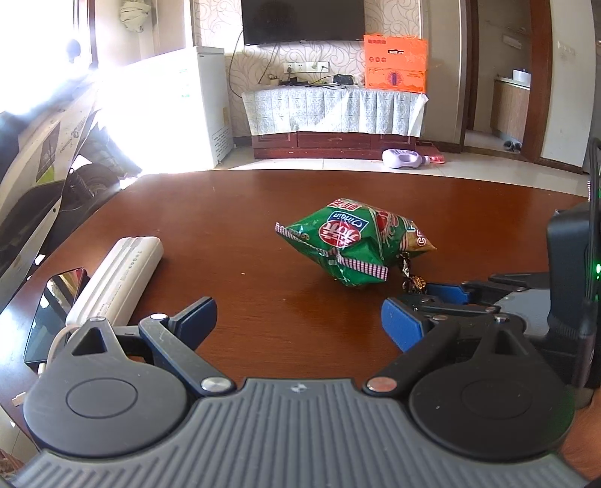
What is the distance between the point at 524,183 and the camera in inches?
61.94

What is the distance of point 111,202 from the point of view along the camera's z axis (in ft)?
1.538

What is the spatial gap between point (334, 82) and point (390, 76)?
20.27 inches

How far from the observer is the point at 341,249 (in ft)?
0.757

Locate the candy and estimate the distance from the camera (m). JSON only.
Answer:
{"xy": [411, 280], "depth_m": 0.242}

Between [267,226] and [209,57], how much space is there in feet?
5.618

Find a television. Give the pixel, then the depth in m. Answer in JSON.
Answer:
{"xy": [302, 18], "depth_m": 1.603}

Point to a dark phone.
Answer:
(52, 311)

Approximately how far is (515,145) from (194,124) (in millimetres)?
3116

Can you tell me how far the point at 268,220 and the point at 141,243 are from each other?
0.173 meters

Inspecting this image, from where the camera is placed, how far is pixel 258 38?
5.617ft

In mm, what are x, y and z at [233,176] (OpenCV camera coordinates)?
(-132, -108, 525)

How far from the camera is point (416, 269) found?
0.285 meters

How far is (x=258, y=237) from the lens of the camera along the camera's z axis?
350 mm

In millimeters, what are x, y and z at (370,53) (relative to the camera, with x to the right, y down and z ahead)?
(430, -1116, 1447)

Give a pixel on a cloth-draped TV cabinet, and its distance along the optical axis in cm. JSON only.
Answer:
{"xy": [334, 112], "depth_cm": 169.6}

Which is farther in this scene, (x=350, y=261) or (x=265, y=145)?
(x=265, y=145)

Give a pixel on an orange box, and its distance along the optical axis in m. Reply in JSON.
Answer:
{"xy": [394, 63], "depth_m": 1.452}

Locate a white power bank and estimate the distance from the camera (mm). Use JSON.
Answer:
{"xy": [116, 277], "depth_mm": 240}

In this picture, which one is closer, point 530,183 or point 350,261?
point 350,261

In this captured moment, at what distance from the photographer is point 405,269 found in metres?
0.254

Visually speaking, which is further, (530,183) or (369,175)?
(530,183)

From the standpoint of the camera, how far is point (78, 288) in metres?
0.249
